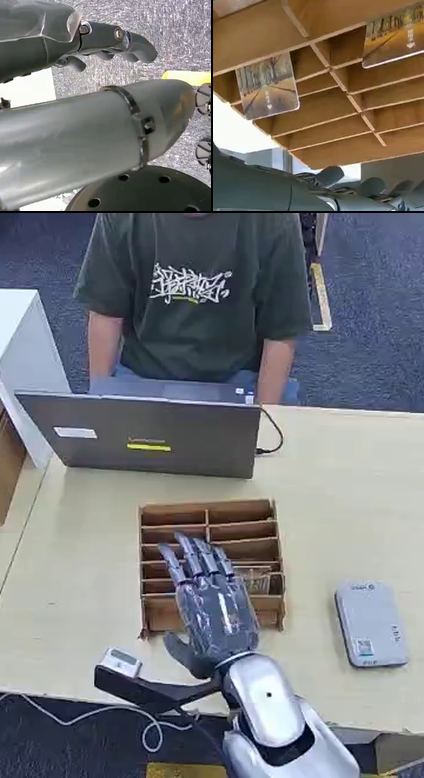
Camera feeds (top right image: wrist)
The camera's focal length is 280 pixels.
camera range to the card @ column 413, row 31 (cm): 14
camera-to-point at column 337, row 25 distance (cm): 18
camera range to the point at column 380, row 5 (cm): 16
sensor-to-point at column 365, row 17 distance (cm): 16
